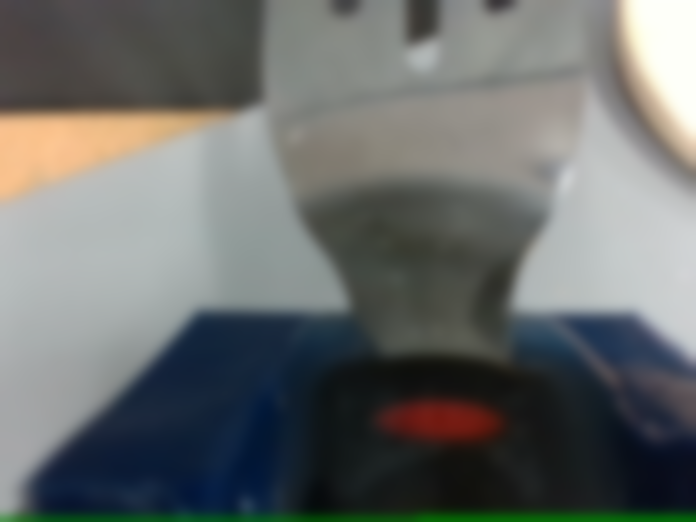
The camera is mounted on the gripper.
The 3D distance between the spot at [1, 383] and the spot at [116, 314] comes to 30 mm.
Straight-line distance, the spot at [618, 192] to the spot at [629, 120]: 20 mm.
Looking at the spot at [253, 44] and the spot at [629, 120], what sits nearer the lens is the spot at [629, 120].
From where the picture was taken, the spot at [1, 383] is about 153 mm away.
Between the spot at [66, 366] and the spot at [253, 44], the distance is 284 mm.
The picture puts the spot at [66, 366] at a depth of 154 mm.
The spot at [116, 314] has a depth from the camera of 157 mm.
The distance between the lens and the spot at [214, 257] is 160 mm.
